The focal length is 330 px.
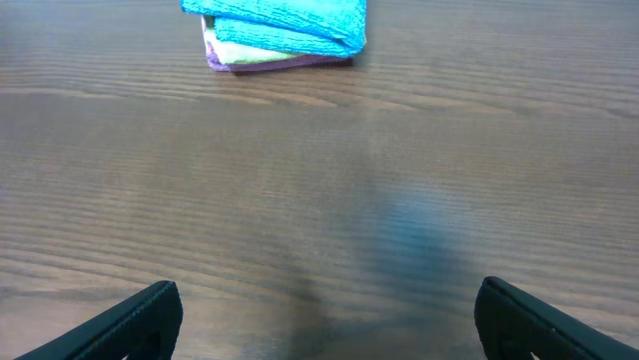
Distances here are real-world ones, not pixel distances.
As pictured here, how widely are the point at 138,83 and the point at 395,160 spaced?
10.72 inches

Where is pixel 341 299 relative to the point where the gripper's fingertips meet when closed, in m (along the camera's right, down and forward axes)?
(0.013, 0.038, 0.101)

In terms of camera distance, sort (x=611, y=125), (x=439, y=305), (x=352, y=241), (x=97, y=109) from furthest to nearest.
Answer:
1. (x=97, y=109)
2. (x=611, y=125)
3. (x=352, y=241)
4. (x=439, y=305)

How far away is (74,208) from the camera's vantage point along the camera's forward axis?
0.243 m

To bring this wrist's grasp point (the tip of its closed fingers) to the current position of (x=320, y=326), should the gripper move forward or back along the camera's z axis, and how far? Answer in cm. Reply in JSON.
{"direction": "forward", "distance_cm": 9.2}

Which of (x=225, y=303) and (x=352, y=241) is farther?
(x=352, y=241)

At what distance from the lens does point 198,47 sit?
14.46 inches

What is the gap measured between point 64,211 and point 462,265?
28.8cm

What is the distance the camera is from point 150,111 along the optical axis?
30.6 cm

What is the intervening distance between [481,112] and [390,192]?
0.406 ft

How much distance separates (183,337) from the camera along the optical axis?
0.187 m

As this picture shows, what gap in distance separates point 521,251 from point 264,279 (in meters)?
0.168

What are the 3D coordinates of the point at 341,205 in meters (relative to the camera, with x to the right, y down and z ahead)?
(0.015, 0.018, 0.236)

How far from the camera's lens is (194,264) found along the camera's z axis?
0.213 meters

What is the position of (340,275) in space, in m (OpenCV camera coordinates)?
(0.012, 0.060, 0.205)

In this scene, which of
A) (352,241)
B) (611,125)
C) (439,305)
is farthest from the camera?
(611,125)

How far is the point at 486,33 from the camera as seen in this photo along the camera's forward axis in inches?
14.25

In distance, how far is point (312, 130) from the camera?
28.2 cm

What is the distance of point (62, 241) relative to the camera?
8.94 inches

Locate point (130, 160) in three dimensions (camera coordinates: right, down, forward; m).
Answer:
(-0.160, -0.017, 0.270)

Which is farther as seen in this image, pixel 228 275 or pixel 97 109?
pixel 97 109

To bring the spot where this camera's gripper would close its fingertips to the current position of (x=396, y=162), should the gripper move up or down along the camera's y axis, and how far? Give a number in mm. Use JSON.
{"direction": "up", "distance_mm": 48}

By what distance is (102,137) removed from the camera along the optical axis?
28.7cm

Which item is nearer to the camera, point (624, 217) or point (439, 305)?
point (439, 305)

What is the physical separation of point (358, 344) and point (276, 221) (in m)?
0.096

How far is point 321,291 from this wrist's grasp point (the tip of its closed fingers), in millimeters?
110

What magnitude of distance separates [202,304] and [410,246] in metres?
0.137
